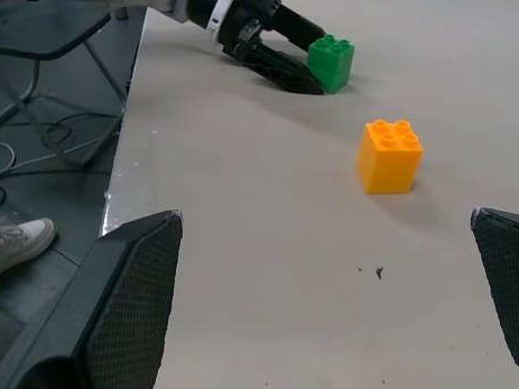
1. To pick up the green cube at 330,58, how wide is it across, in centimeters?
roughly 4 centimeters
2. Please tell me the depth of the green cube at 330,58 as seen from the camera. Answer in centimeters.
About 38 centimeters from the camera.
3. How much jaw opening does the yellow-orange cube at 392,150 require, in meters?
Maybe 0.04 meters.
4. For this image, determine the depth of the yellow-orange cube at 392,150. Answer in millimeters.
Maybe 273 millimeters.
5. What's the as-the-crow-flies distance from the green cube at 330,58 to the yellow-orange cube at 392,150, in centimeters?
Straight line: 14 centimeters.
